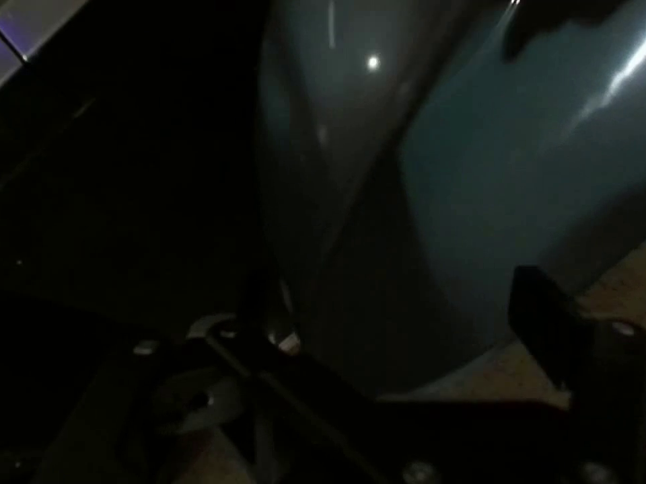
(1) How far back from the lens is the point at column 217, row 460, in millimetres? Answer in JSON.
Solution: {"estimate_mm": 505}
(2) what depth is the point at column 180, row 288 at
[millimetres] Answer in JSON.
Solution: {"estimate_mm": 303}
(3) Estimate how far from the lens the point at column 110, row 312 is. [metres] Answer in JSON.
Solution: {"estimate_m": 0.277}
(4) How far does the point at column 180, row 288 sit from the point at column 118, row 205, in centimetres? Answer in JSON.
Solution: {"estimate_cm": 8.9}
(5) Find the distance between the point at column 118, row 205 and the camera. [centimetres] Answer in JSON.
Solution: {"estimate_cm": 22.7}
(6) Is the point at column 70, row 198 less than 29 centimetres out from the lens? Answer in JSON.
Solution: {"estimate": true}
